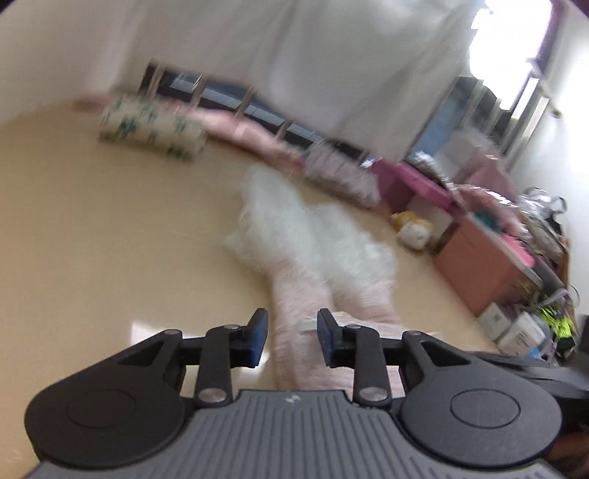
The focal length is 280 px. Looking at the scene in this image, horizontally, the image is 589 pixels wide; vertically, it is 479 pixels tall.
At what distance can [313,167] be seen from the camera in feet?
1.900

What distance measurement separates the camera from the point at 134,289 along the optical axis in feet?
0.549

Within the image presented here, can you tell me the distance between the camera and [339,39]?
0.562 m

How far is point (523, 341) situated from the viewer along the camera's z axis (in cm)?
35.4

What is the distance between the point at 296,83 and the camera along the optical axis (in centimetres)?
64.2

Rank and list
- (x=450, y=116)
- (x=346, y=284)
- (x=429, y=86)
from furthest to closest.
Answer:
1. (x=450, y=116)
2. (x=429, y=86)
3. (x=346, y=284)

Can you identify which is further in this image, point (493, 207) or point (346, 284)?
point (493, 207)

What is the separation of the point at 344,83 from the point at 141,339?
752 mm

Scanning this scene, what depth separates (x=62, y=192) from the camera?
195mm

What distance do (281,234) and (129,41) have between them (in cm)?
74.8

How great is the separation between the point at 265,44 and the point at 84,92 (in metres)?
0.460

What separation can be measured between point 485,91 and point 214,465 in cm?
121.5

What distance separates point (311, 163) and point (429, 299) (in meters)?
0.370

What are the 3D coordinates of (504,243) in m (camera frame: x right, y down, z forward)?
(0.430, -0.010, 0.444)

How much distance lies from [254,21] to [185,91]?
0.294 meters

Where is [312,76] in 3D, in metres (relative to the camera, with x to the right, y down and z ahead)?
(0.050, -0.456, 0.630)

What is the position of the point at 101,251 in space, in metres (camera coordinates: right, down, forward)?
(-0.147, 0.002, 0.175)

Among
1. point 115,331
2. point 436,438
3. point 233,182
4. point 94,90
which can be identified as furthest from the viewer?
point 94,90

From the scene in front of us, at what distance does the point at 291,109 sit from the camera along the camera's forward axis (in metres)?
0.687

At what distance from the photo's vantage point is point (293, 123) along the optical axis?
0.752m

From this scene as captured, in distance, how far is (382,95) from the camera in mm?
675

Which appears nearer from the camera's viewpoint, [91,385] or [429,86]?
[91,385]

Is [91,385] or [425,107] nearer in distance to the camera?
[91,385]
